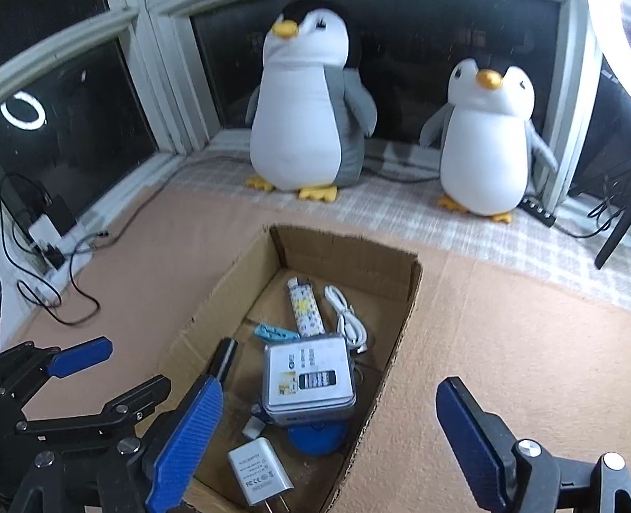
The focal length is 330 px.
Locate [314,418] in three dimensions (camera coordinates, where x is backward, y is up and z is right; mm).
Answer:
(-225, -122, -1)

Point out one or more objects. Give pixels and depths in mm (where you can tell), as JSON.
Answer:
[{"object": "clear-lidded case", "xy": [308, 384]}, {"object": "white cable", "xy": [348, 320]}, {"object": "white charger", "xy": [259, 470], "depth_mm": 204}, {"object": "patterned tube", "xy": [305, 308], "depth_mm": 314}, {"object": "black cylinder", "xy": [224, 361], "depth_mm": 292}, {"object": "open cardboard box", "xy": [391, 346]}]

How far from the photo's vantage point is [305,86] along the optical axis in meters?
0.398

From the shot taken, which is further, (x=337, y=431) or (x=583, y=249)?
(x=583, y=249)

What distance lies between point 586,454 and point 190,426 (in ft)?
1.065

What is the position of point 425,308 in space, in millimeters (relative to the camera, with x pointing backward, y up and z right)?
(-323, -52, 114)

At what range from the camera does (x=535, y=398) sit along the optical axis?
0.230 metres

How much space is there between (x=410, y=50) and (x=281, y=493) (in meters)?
0.561

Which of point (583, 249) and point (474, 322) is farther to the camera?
point (583, 249)

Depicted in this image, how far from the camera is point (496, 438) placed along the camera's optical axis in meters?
0.068

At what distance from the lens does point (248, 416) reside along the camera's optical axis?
25.9 centimetres

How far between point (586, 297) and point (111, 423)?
464mm

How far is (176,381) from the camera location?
0.262m

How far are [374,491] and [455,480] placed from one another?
68 mm

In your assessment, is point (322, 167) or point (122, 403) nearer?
point (122, 403)

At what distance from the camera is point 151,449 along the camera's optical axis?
0.223ft

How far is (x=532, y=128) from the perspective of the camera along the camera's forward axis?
0.319 metres

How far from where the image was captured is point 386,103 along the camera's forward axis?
496mm
